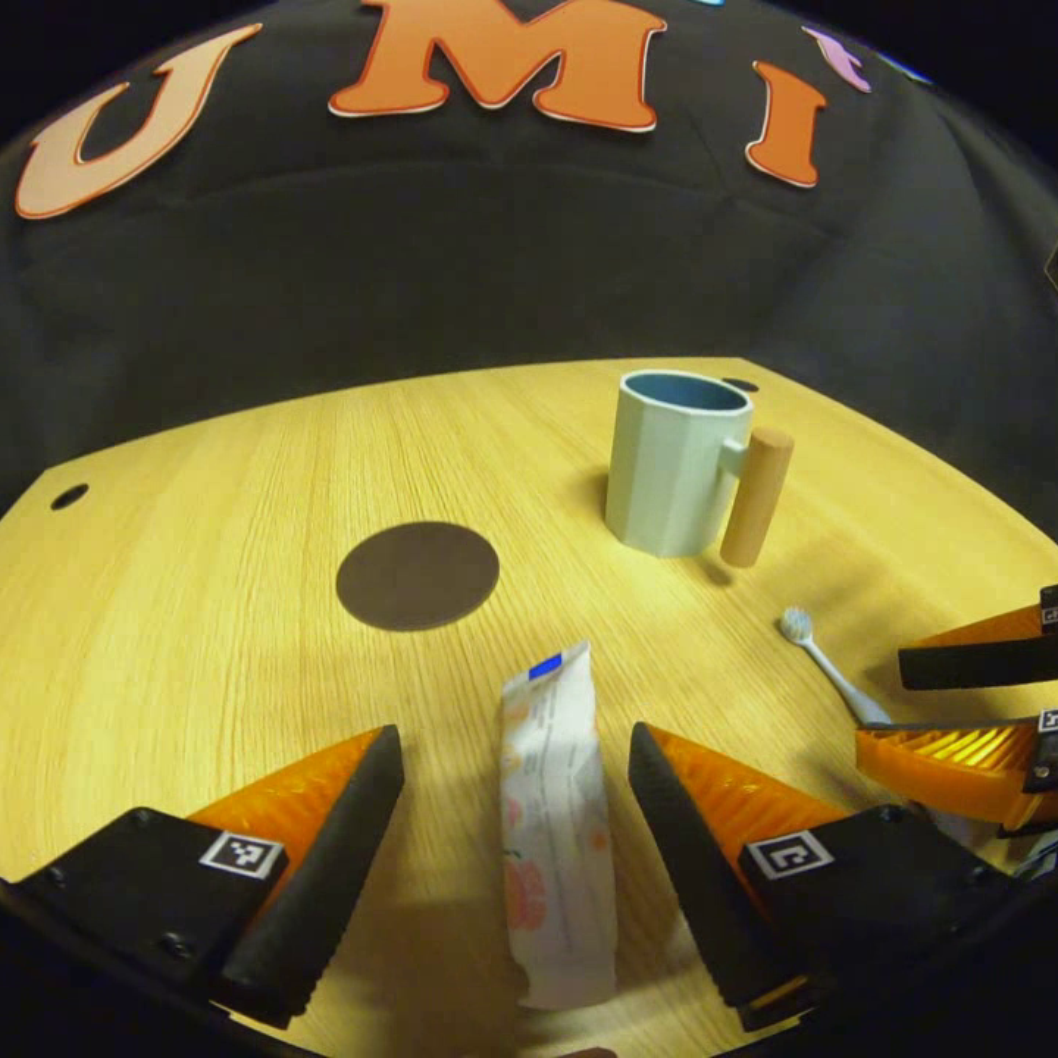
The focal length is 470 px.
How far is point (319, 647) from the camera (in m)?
0.221
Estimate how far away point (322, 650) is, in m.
0.220
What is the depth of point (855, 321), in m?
0.493
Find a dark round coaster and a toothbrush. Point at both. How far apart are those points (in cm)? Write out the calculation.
Dark round coaster: pixel (418, 573), depth ≈ 26.2 cm
Toothbrush: pixel (828, 661), depth ≈ 19.7 cm
Offset in the image plane ≈ 22.3 cm
Depth offset = 26.2 − 19.7 = 6.5 cm
Distance = √(offset in the image plane² + depth offset²) = √(22.3² + 6.5²) = 23.2 cm
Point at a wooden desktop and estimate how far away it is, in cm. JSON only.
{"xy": [163, 645], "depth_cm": 21.4}
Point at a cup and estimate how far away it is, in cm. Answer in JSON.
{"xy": [673, 460], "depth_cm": 22.4}
